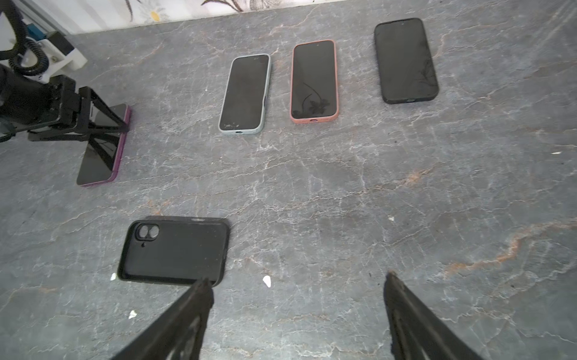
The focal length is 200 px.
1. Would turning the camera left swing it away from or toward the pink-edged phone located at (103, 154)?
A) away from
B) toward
B) toward
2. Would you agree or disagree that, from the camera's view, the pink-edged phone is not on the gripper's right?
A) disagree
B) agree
B) agree
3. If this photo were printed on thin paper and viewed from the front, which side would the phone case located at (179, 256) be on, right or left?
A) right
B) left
B) left
